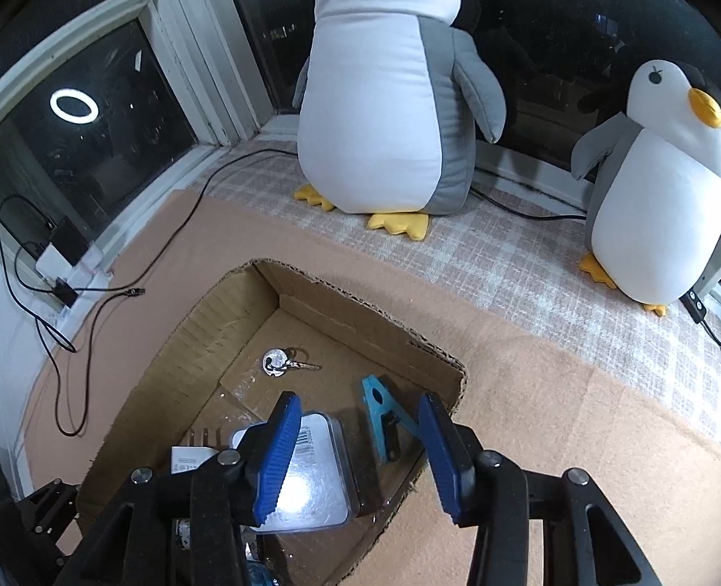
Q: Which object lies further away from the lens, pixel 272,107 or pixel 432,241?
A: pixel 272,107
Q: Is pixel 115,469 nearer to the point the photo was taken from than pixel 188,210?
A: yep
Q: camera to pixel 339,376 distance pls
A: ~20.4 cm
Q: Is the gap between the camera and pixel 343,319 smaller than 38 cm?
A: yep
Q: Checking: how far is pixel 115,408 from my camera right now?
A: ~22.5 cm
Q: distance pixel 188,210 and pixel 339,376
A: ~34.4 cm
